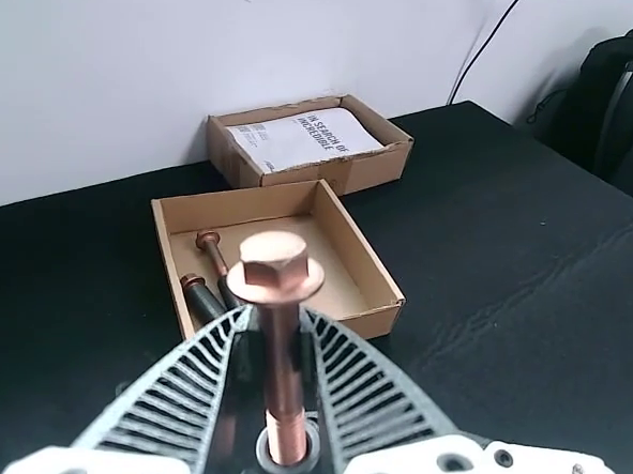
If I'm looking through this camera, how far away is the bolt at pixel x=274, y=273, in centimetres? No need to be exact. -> 11 cm
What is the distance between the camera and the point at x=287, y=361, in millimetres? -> 121 mm
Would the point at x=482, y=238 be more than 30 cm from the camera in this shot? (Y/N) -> Y
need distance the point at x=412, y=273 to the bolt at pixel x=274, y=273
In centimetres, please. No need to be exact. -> 35 cm
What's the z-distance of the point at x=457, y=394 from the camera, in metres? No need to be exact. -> 0.36 m
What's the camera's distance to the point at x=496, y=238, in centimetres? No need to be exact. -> 51 cm
